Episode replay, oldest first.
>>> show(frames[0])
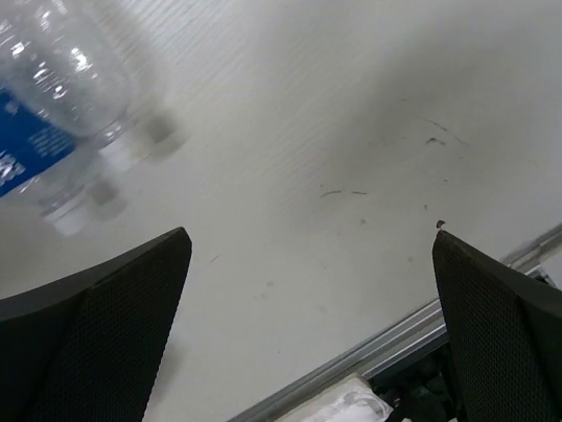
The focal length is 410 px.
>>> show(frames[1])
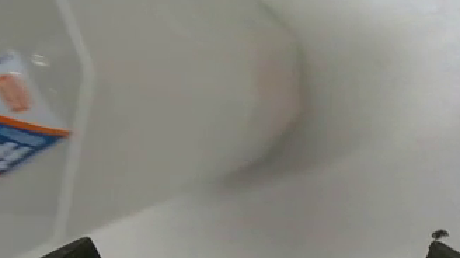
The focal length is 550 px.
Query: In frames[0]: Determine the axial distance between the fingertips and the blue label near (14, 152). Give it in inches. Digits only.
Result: 3.4
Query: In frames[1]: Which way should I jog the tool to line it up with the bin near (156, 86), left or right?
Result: left
